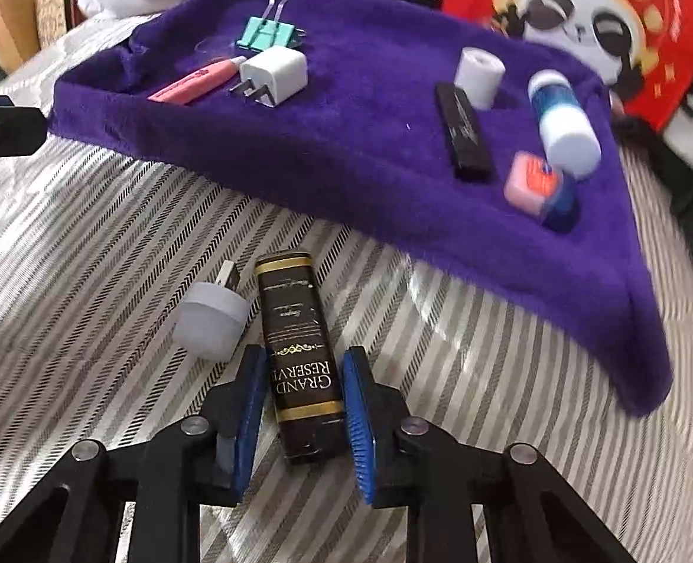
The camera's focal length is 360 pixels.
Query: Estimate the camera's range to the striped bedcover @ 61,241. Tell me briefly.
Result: Roughly 139 mm from the viewpoint.
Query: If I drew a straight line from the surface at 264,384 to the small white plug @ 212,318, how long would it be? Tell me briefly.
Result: About 27 mm, straight-line.
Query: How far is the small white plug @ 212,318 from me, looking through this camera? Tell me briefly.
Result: Its depth is about 111 mm.
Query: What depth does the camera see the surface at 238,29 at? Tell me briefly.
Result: 236 mm or so.
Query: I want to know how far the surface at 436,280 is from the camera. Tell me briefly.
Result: It's about 146 mm away.
